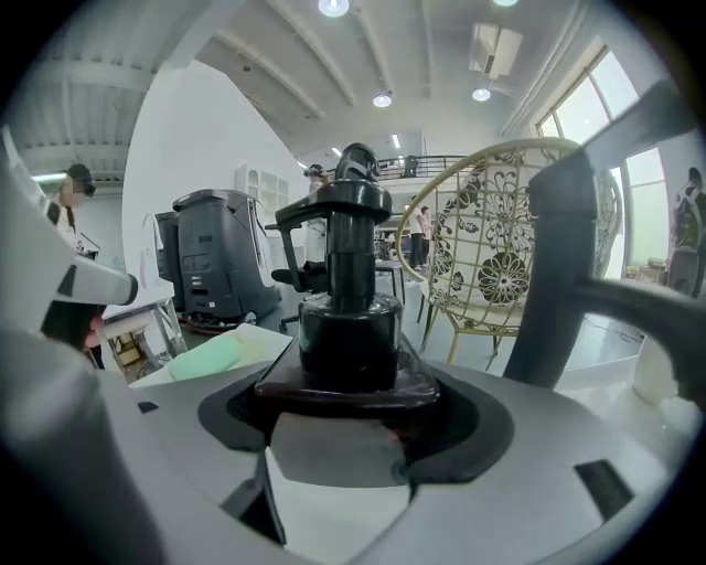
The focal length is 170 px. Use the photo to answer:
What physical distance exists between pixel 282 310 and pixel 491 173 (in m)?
1.593

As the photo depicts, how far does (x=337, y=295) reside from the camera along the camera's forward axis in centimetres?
8.2

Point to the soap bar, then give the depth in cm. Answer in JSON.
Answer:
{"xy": [207, 356], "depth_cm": 14.8}

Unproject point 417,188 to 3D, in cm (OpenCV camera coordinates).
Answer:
(201.0, -275.9, 442.8)

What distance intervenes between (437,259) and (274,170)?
354.3 cm

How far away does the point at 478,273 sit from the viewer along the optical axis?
224 millimetres

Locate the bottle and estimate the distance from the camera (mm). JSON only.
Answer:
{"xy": [349, 320], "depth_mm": 74}

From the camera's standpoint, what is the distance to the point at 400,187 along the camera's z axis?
4.583m

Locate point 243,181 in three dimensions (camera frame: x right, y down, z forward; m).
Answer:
(-1.576, -1.448, 1.985)

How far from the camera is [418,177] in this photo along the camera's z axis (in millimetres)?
4412

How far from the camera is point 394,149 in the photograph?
4439 mm

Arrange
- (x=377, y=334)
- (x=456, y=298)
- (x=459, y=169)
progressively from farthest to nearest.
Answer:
(x=456, y=298)
(x=459, y=169)
(x=377, y=334)

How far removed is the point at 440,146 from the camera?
3.856 m

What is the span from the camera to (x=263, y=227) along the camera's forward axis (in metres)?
1.324

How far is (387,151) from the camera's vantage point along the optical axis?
4.538 metres

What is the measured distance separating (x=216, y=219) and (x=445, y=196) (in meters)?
1.248

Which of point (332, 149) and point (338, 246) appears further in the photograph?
point (332, 149)

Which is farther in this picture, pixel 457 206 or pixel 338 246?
pixel 457 206

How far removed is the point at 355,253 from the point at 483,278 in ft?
0.830
